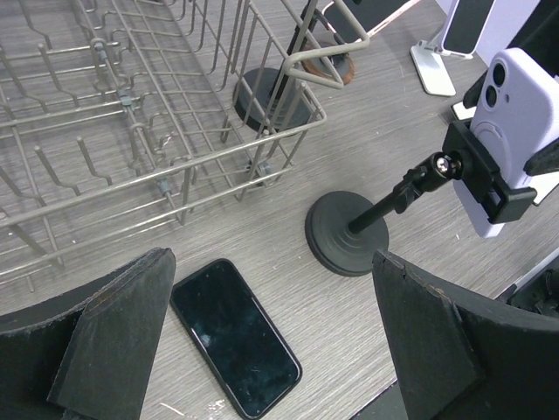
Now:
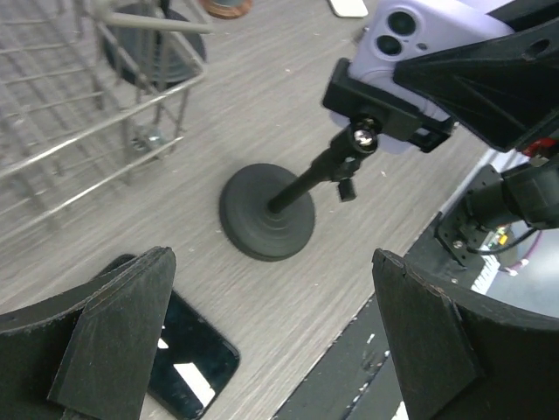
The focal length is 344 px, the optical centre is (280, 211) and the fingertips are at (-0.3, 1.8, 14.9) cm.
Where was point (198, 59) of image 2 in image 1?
[322, 109]
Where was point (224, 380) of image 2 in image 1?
[284, 390]
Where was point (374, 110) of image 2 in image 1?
[466, 154]
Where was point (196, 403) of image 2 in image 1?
[257, 403]
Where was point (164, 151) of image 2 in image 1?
[271, 179]
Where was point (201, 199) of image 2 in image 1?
[288, 228]
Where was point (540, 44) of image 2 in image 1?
out of view
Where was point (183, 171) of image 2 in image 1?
[278, 202]
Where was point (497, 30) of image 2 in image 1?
out of view
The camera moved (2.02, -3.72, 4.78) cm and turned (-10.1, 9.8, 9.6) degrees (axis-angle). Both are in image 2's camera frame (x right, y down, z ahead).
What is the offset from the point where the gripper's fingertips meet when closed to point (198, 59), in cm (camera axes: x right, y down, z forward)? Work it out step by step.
Match in image 1: (322, 109)
Lens distortion: small
Without the rotation = (322, 109) rotated by (10.1, -9.8, -9.6) degrees = (240, 38)
Shift in x = 240 − 198 = 42 px
Pixels from centre = 240 − 280 = -40 px
Depth = (focal length × move right − pixels from centre × move ahead) / shift = (344 × 2.02 − (-40) × 4.78) / 42 = (694.88 − (-191.2)) / 42 = 886.08 / 42 = 21.1 cm
Right of the camera = (x − centre x) × depth / focal length = (198 − 280) × 21.1 / 344 = -5.0 cm
Down from the camera = (y − centre y) × depth / focal length = (59 − 211) × 21.1 / 344 = -9.3 cm
From the fingertips = (right, down, depth) − fingertips = (-5.0, -9.3, 21.1) − (-0.3, 1.8, 14.9) = (-4.7, -11.1, 6.2) cm
If I closed now, would that point be between the fingertips? no
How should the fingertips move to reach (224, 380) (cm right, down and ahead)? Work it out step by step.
Match in image 1: (284, 390)
Lens distortion: small
Without the rotation = (284, 390) rotated by (10.1, -9.8, -9.6) degrees = (250, 321)
Shift in y = 321 − 380 = -59 px
Pixels from centre = 321 − 211 = 110 px
Depth = (focal length × move down − pixels from centre × move ahead) / shift = (344 × (-3.72) − 110 × 4.78) / (-59) = (-1279.68 − 525.8) / (-59) = -1805.48 / (-59) = 30.6 cm
Right of the camera = (x − centre x) × depth / focal length = (224 − 280) × 30.6 / 344 = -5.0 cm
Down from the camera = (y − centre y) × depth / focal length = (380 − 211) × 30.6 / 344 = 15.0 cm
From the fingertips = (right, down, depth) − fingertips = (-5.0, 15.0, 30.6) − (-0.3, 1.8, 14.9) = (-4.7, 13.2, 15.7) cm
If I closed now, would that point be between the fingertips? no
